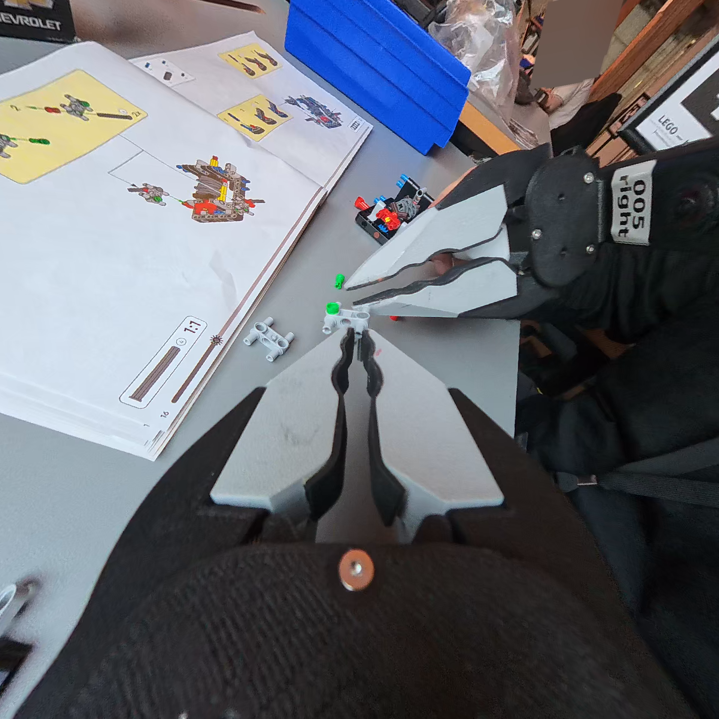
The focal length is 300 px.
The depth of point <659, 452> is 24.8 cm.
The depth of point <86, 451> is 12.1 cm.
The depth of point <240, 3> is 46.6 cm.
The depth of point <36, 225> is 15.4 cm.
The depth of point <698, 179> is 12.3 cm.
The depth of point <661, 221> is 14.4 cm.
